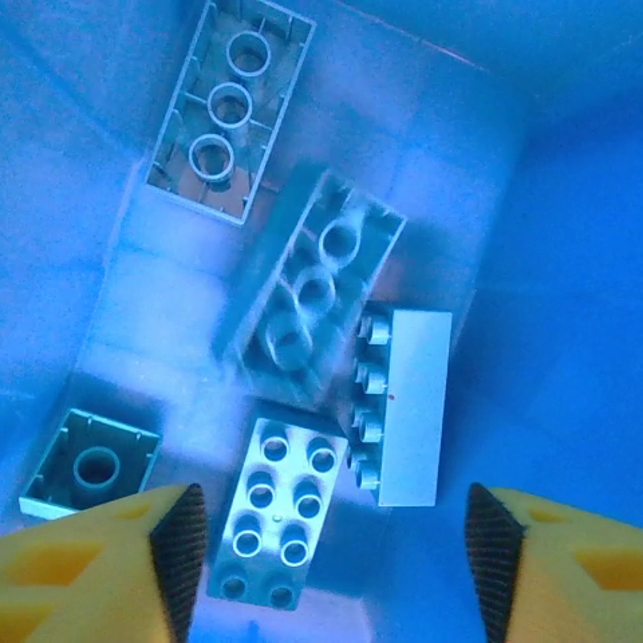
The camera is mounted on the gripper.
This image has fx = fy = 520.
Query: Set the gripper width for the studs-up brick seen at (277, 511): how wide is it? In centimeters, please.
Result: 3.1 cm.
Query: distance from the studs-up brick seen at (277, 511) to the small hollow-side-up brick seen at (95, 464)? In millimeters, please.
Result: 60 mm.
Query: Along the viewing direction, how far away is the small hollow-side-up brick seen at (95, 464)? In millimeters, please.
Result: 165 mm.
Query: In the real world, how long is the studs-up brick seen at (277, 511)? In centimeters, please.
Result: 6.2 cm.
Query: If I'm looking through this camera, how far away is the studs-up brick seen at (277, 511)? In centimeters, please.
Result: 17.1 cm.
